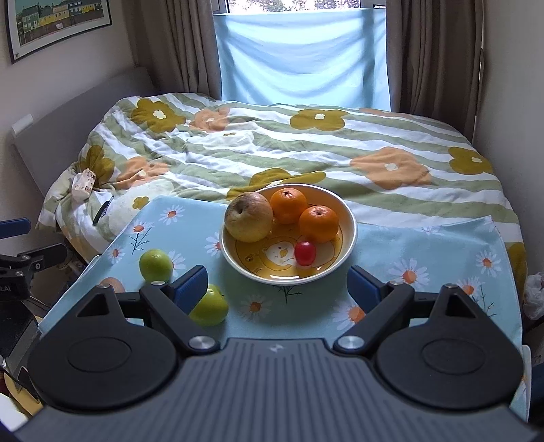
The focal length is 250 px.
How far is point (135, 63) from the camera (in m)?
1.43
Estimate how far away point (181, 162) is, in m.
1.03
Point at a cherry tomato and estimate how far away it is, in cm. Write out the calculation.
Position in the image: (305, 251)
Endpoints: (305, 241), (305, 266)
Size in pixels = 266 - 241 = 25 px
Real size: about 3.3 cm
Distance from the camera = focal length * real size / size in pixels = 250 * 3.3 / 25 = 33.0 cm
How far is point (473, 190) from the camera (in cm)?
64.4
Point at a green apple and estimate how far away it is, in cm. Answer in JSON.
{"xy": [155, 264], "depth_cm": 32.9}
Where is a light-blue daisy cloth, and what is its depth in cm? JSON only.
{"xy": [465, 254], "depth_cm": 31.8}
